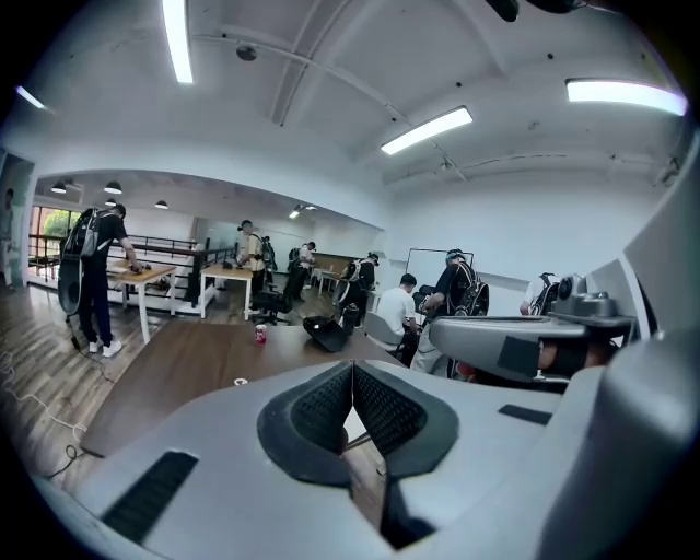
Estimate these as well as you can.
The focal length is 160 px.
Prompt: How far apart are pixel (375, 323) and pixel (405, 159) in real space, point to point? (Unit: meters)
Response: 2.95

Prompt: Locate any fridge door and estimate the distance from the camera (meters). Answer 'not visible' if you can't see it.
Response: not visible

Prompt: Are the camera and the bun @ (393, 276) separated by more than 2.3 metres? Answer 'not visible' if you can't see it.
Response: not visible

